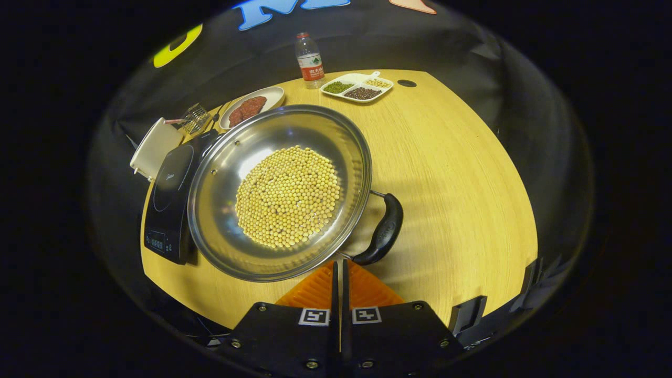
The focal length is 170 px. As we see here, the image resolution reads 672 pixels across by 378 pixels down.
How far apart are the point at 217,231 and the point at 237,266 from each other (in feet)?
0.267

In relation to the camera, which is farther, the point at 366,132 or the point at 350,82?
the point at 350,82

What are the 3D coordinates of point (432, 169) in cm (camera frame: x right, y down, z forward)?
(14.6, -4.1, 22.6)

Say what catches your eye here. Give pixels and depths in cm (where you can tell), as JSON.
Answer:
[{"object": "wooden table", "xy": [462, 184], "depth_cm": 20.5}, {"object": "black induction cooktop", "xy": [168, 194]}, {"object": "steel pot", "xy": [281, 194], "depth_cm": 23.3}, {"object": "water bottle", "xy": [308, 58]}, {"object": "wire basket", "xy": [195, 118]}, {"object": "white toaster", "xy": [152, 147]}]

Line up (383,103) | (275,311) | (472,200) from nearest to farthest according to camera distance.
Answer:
1. (275,311)
2. (472,200)
3. (383,103)

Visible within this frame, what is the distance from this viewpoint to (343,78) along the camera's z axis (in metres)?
0.376

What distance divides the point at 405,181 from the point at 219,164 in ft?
1.001

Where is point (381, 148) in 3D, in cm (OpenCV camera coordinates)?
(7.4, -8.3, 26.0)

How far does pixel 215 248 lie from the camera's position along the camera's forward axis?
0.165 meters

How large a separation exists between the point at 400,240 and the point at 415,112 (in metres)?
0.290

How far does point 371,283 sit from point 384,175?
17.5cm

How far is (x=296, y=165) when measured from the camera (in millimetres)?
249

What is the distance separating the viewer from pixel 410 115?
0.285 meters

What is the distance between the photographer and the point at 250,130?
246 mm

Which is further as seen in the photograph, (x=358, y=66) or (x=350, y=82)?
(x=358, y=66)

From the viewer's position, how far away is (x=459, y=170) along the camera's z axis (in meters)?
0.215

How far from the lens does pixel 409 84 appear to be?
1.128ft

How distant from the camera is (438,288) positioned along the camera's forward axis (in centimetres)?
15.0
